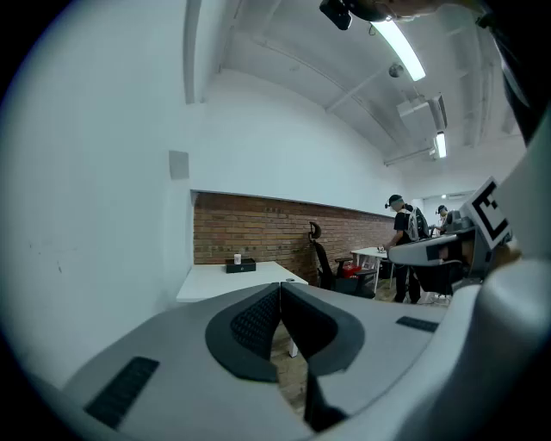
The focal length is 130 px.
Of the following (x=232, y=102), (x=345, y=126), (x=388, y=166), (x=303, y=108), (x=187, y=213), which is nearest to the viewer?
(x=187, y=213)

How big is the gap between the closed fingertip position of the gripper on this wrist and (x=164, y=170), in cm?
105.7

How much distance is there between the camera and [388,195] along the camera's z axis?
8.242 feet

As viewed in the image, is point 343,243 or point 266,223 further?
point 343,243

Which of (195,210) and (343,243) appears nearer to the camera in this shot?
(195,210)

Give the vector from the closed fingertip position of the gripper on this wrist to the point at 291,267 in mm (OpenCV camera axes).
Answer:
(164, 501, 1350)

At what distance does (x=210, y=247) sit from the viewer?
1.12 metres

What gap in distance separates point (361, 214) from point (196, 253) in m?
2.52

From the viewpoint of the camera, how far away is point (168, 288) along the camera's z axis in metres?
0.76

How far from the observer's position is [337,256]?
1794mm

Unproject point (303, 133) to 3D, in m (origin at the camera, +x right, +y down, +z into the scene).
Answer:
(0.340, -1.103, 1.455)

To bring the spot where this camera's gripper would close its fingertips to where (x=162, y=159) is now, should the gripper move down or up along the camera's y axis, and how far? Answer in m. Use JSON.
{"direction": "up", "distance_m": 0.442}

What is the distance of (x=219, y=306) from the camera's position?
68mm

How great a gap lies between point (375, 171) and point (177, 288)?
3.57 m

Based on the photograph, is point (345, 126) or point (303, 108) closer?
point (303, 108)

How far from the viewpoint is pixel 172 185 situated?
0.83 m

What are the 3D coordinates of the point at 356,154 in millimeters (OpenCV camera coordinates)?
(1431, -1169, 1969)

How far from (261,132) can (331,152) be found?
3.397 ft

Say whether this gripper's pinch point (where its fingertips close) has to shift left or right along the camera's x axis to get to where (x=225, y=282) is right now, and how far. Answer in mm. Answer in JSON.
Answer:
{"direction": "left", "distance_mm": 340}

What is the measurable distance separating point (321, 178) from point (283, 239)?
879 mm

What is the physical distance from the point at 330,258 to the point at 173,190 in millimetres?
1948

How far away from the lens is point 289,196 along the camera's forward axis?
1.33 meters

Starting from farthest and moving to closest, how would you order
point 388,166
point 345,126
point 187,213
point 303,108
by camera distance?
point 388,166
point 345,126
point 303,108
point 187,213

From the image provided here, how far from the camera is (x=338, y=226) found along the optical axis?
1.83 meters

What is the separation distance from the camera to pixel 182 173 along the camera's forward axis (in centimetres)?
83.9

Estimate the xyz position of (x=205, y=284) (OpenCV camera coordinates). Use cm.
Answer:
(-44.9, 40.9, 71.2)

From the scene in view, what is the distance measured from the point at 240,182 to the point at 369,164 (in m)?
2.56
